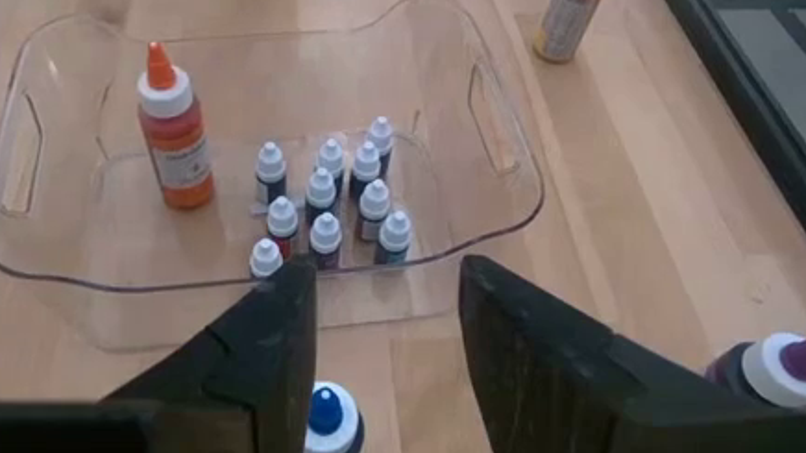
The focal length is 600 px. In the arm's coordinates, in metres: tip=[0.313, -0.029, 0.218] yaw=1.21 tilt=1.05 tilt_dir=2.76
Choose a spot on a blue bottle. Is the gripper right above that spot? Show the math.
Blue bottle: pixel (326, 431)
Spot straight below the gripper: below the image
Error right in the image ≈ -0.006 m
Error up in the image ≈ 0.024 m
Image right, in the arm's axes = (cos(yaw), sin(yaw)) = (cos(1.21), sin(1.21)) = (0.353, 0.936)
Image up, in the arm's axes = (-sin(yaw), cos(yaw)) = (-0.936, 0.353)
Move = error right · image right + error up · image up = -0.006 · (0.353, 0.936) + 0.024 · (-0.936, 0.353) = (-0.025, 0.003) m
Target = tip + move = (0.313, -0.029) + (-0.025, 0.003) = (0.288, -0.026) m
Distance to move = √((-0.025)² + 0.003²) = 0.025 m
Lined up (within 0.02 m)? 0.025 ≥ 0.02, so no
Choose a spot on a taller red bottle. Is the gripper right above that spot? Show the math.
Taller red bottle: pixel (174, 134)
Spot straight below the gripper: below the image
Error right in the image ≈ -0.091 m
Error up in the image ≈ 0.185 m
Image right, in the arm's axes = (cos(yaw), sin(yaw)) = (cos(1.21), sin(1.21)) = (0.353, 0.936)
Image up, in the arm's axes = (-sin(yaw), cos(yaw)) = (-0.936, 0.353)
Move = error right · image right + error up · image up = -0.091 · (0.353, 0.936) + 0.185 · (-0.936, 0.353) = (-0.205, -0.020) m
Target = tip + move = (0.313, -0.029) + (-0.205, -0.020) = (0.108, -0.049) m
Distance to move = √((-0.205)² + (-0.020)²) = 0.206 m
Lined up (within 0.02 m)? 0.206 ≥ 0.02, so no
